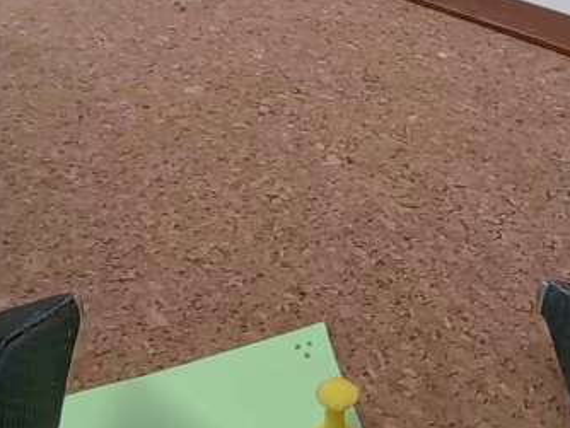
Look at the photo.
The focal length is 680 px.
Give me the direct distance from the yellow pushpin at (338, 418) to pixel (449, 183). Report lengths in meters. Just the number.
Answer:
0.073
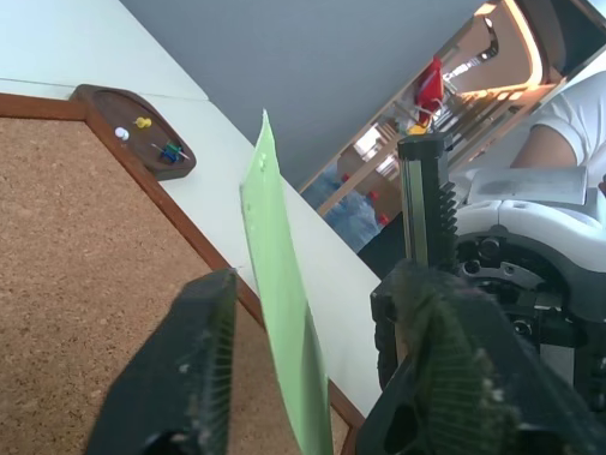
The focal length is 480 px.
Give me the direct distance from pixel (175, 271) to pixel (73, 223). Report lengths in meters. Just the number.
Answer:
0.063
